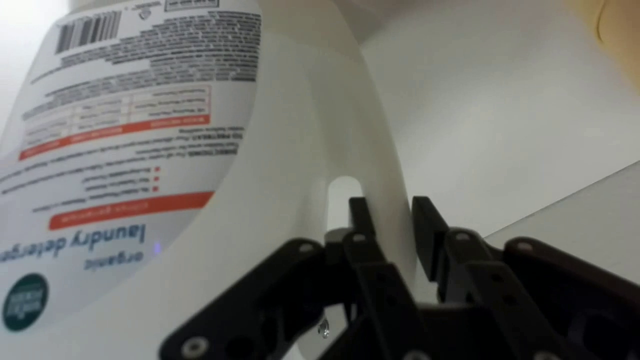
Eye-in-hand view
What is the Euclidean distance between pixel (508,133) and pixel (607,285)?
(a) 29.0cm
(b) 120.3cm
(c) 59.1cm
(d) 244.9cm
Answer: (a)
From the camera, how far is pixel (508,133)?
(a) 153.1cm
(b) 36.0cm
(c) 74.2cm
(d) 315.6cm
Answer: (b)
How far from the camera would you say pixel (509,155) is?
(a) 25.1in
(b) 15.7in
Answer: (b)
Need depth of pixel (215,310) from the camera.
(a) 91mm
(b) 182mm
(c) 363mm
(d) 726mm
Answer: (a)
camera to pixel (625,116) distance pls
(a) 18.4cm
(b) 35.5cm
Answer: (b)
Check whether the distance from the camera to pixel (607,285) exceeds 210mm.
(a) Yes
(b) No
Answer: (b)
